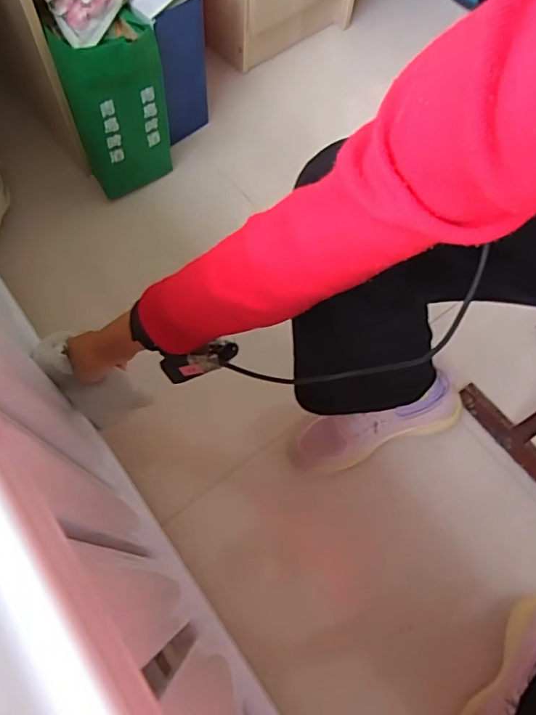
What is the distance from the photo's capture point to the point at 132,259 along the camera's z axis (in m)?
0.958

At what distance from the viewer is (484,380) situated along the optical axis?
34.59 inches

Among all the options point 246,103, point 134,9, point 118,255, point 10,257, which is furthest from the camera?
point 246,103

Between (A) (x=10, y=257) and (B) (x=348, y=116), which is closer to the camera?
(A) (x=10, y=257)

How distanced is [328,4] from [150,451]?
1.012 meters

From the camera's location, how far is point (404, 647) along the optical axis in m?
1.089

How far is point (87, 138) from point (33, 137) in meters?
0.138

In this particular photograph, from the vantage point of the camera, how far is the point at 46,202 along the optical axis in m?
0.895

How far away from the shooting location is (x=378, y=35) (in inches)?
47.87

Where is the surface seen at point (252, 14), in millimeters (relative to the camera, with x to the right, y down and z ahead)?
(-33, -679, 969)

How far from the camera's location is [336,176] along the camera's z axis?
270 millimetres

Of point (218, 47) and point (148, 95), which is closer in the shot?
point (148, 95)

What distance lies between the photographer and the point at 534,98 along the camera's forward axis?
17.4 centimetres

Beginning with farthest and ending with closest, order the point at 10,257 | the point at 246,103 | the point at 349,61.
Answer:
the point at 349,61, the point at 246,103, the point at 10,257

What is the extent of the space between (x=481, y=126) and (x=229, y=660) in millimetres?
555

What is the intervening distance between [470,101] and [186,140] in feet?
3.014

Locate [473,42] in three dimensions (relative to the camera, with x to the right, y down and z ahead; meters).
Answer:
(0.071, -0.111, 0.181)

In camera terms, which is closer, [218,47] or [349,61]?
[218,47]

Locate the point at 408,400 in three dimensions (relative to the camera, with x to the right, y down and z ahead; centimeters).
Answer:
(17.6, 5.1, 69.1)

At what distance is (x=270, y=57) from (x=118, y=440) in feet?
2.867

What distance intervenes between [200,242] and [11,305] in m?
0.406

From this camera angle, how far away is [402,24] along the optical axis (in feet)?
4.049

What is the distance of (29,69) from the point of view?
0.809 m
